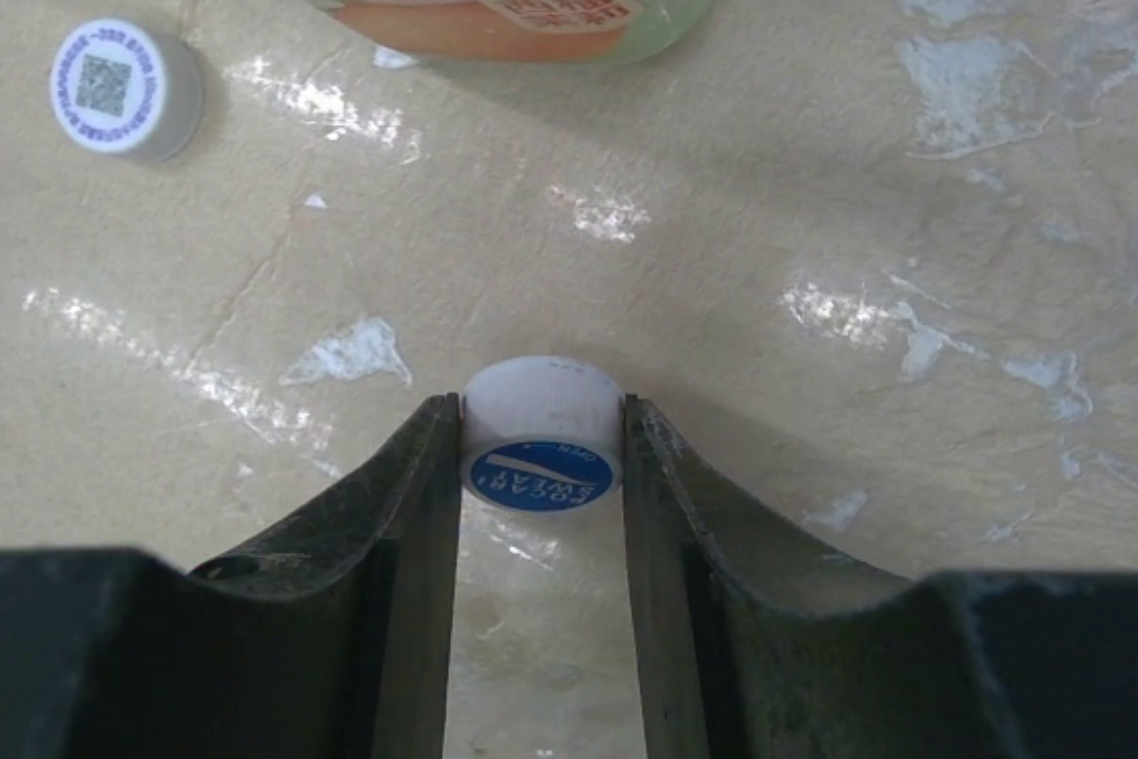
### The bottle cap at pixel 126,81 width?
(A) 3.2 centimeters (B) 5.0 centimeters
A

### distance camera the bottle cap at pixel 126,81
(A) 50.6 centimeters (B) 87.2 centimeters (C) 17.1 centimeters (D) 29.4 centimeters
C

